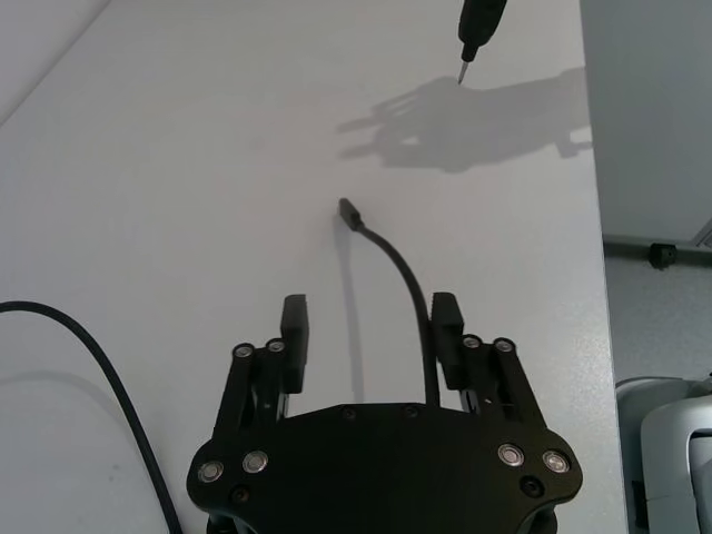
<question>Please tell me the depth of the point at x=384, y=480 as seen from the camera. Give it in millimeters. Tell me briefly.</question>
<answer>The point at x=384, y=480 appears at a camera distance of 97 millimeters.</answer>
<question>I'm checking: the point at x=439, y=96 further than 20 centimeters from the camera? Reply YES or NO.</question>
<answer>YES</answer>
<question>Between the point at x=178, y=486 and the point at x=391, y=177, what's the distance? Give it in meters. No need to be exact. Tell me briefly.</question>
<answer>The estimated distance from the point at x=391, y=177 to the point at x=178, y=486 is 0.20 meters.</answer>
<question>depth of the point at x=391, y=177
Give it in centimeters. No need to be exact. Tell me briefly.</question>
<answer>The depth of the point at x=391, y=177 is 27 centimeters.</answer>
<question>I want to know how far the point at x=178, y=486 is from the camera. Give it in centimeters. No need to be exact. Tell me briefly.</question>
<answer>Along the camera's viewing axis, the point at x=178, y=486 is 20 centimeters out.</answer>
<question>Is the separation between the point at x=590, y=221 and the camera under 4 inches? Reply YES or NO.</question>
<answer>NO</answer>
